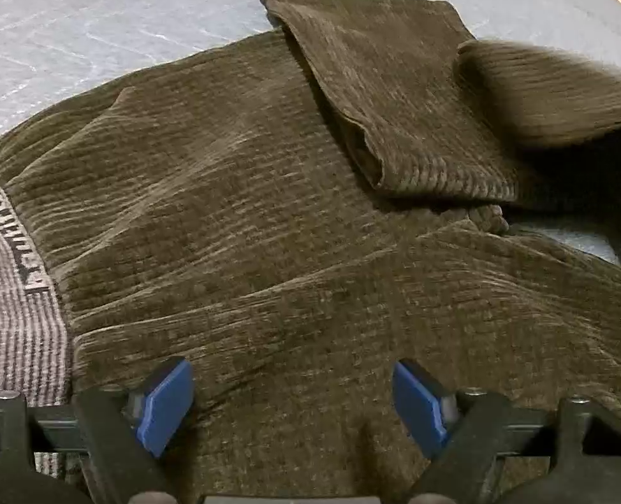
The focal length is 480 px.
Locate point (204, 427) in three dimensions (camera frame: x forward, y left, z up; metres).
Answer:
(0.183, 0.043, -0.072)

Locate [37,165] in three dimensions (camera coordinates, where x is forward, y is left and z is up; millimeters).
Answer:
(229, 151, 48)

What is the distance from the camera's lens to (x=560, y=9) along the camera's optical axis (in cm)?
66.2

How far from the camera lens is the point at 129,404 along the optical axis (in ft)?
0.324

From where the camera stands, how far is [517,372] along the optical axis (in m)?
0.221

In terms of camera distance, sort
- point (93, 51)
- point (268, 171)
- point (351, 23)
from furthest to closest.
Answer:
1. point (351, 23)
2. point (93, 51)
3. point (268, 171)

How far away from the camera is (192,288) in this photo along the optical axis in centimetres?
21.0

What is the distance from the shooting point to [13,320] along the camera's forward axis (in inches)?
6.73

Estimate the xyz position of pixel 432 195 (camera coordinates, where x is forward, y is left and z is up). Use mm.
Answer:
(281, -74, 34)

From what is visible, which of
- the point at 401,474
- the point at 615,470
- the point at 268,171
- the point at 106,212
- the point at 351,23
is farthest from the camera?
the point at 351,23

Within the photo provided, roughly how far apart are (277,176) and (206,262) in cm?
7.3

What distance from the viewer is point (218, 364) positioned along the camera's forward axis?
0.631 ft

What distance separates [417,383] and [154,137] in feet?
0.716

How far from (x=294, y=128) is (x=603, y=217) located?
0.242 meters

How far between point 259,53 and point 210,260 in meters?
0.206

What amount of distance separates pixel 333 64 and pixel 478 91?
0.365ft

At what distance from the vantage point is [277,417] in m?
0.192

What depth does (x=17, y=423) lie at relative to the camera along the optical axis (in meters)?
0.077

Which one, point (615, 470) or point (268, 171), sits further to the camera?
point (268, 171)

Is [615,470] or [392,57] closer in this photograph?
[615,470]

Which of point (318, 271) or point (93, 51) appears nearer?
point (318, 271)

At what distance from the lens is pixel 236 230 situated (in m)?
0.241

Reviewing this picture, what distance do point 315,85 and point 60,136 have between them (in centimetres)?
18.2
